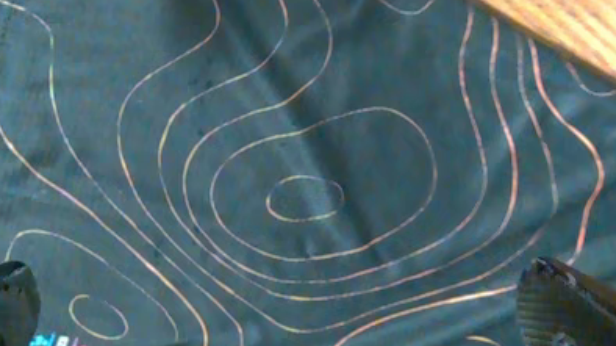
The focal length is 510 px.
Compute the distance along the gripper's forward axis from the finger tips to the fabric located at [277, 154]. 9.3 cm
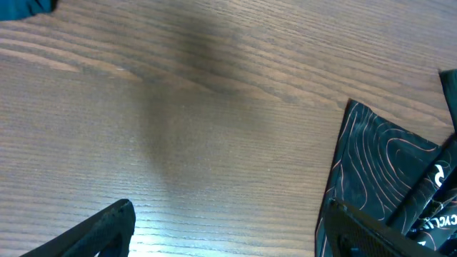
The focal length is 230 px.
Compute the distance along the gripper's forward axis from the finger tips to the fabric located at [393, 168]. 18.6 cm
